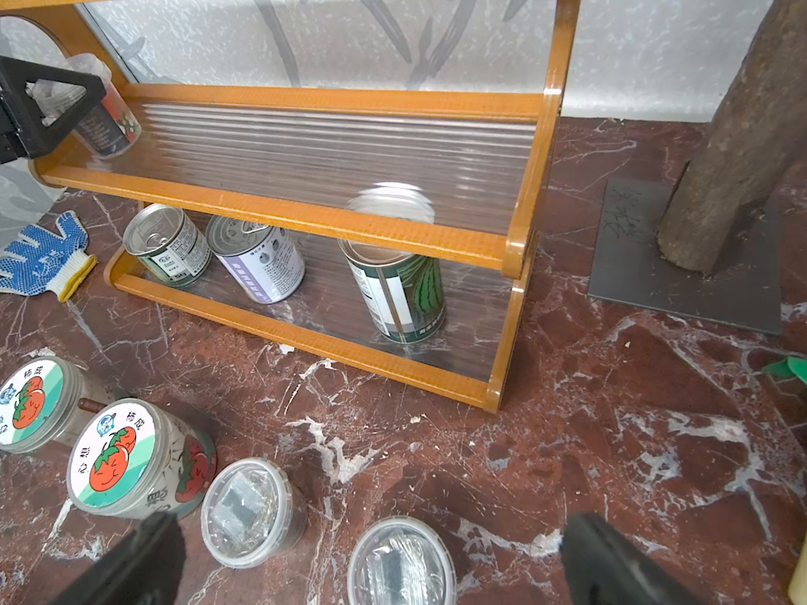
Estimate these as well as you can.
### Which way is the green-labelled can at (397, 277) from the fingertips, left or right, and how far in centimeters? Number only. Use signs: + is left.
-1.7

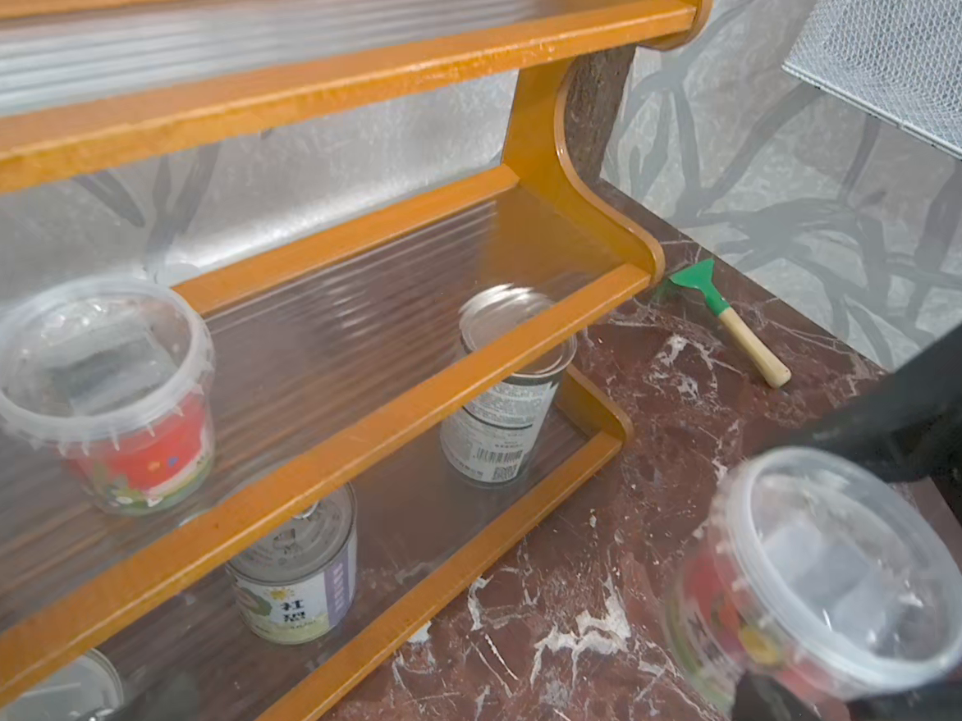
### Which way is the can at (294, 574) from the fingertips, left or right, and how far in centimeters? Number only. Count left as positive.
8.2

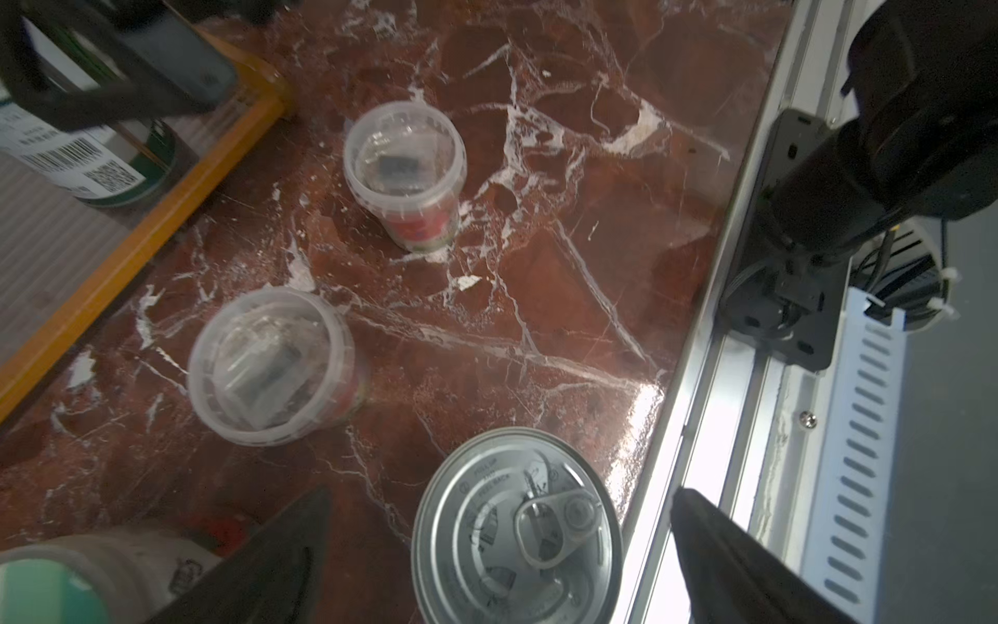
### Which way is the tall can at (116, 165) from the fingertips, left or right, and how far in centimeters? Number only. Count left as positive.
23.8

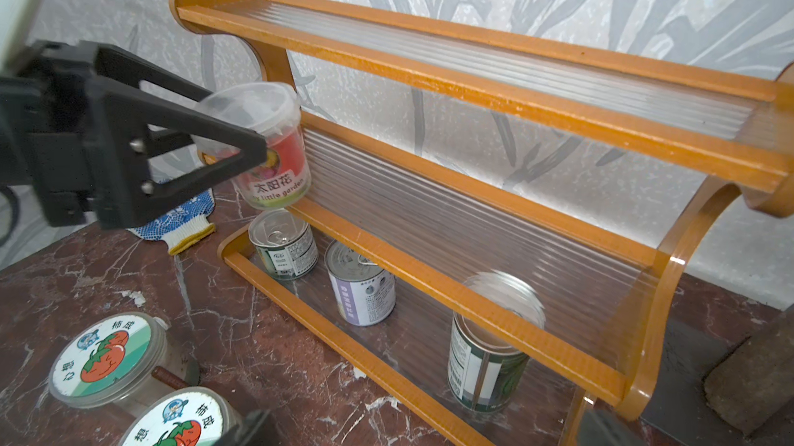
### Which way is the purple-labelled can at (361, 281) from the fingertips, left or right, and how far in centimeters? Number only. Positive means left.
7.1

